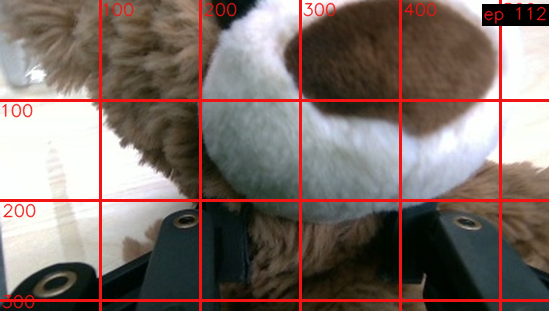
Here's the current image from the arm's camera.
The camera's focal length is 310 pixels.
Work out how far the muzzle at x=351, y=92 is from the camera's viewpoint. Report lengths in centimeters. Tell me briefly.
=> Close to 5.7 centimeters.
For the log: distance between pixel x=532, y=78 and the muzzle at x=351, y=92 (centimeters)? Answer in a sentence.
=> My estimate is 40.6 centimeters.
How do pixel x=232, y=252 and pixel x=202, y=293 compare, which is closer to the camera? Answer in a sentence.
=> I'd say pixel x=202, y=293.
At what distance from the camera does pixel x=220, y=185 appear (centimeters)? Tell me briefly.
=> Around 7.8 centimeters.
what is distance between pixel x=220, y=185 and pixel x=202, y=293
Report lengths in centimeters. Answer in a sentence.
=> I'd say 3.0 centimeters.
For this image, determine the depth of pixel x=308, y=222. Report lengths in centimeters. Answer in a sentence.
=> The depth is 7.5 centimeters.
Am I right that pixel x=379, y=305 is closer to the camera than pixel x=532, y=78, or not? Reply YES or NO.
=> YES
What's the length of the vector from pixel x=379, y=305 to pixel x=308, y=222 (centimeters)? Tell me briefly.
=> About 3.0 centimeters apart.
